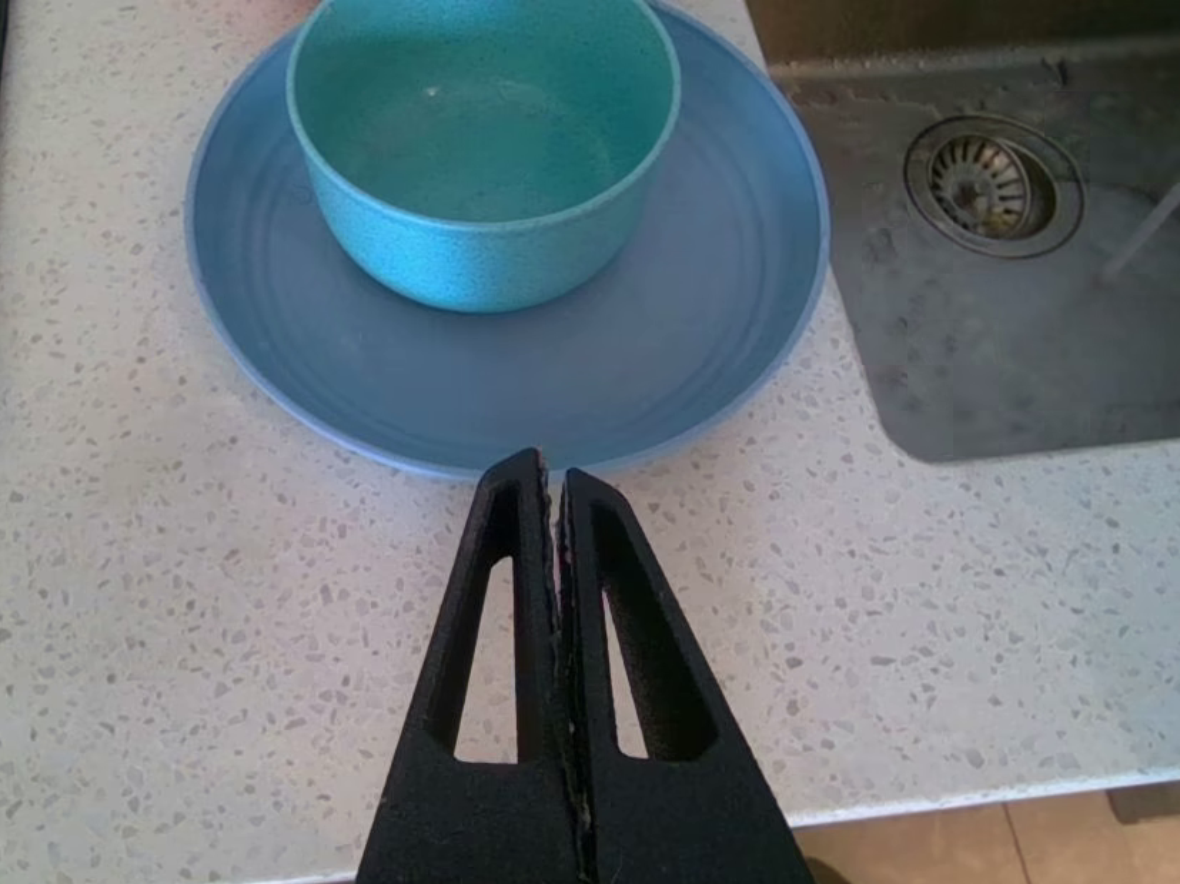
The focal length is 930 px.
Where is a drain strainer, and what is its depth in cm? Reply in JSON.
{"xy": [993, 176], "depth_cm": 34.2}
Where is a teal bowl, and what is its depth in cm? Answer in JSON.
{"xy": [480, 109], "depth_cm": 32.6}
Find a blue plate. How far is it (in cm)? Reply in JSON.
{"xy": [594, 375], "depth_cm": 29.4}
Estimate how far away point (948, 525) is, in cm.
29.5
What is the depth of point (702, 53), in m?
0.31
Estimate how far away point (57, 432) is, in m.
0.29
